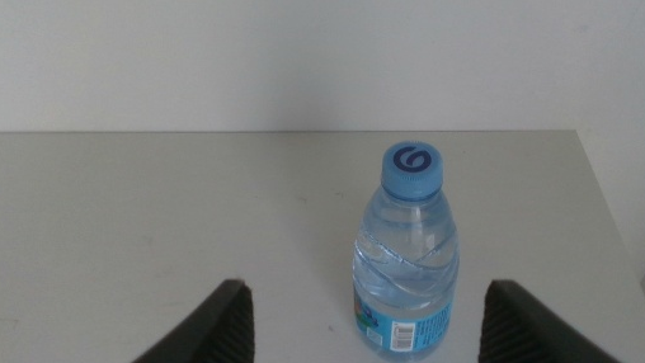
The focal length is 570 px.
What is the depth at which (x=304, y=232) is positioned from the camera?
47.5 cm

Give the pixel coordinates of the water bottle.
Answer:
(405,253)

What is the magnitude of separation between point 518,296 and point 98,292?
400 millimetres

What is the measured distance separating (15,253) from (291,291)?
0.743 ft

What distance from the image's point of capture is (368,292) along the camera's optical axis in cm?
34.6

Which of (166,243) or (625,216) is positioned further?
(625,216)

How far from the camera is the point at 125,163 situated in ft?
1.778

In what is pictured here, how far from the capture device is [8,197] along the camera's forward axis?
517 mm

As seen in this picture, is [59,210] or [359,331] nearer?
[359,331]

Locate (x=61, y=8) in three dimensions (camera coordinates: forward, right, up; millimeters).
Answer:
(476, -214, 142)

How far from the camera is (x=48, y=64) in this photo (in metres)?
0.516

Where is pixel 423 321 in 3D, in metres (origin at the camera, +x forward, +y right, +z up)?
(0.347, 0.061, -0.084)

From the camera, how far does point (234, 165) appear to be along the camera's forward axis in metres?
0.534

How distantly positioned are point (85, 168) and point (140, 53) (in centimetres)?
12.1

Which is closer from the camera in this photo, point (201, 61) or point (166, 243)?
point (166, 243)

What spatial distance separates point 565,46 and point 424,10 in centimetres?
12.9

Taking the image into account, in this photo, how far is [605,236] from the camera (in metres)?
0.459

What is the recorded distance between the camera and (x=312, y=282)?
1.447 ft
